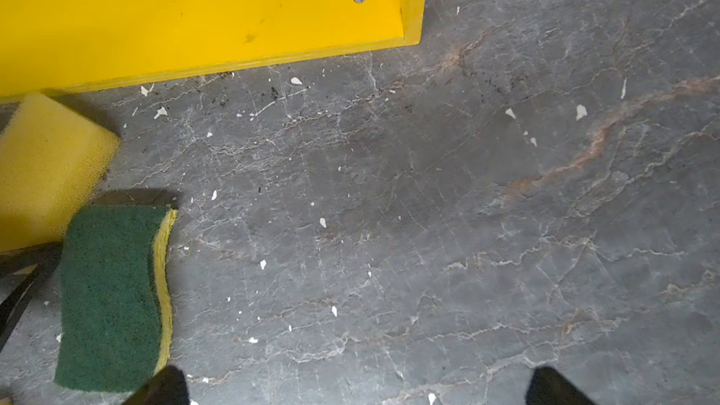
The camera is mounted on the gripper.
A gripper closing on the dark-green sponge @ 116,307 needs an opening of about 6.9 cm.
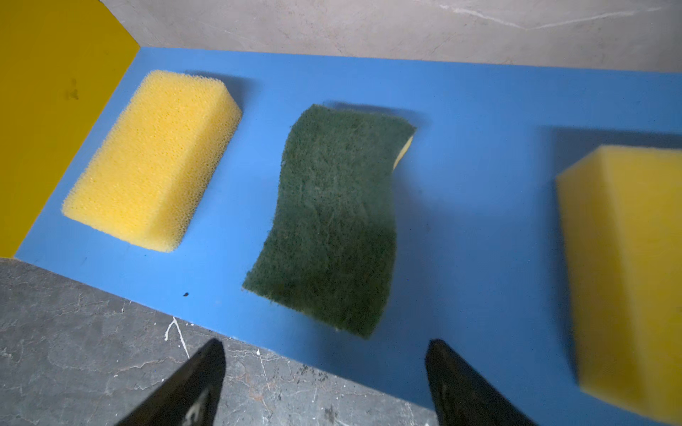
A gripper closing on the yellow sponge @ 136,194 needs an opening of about 7.4 cm.
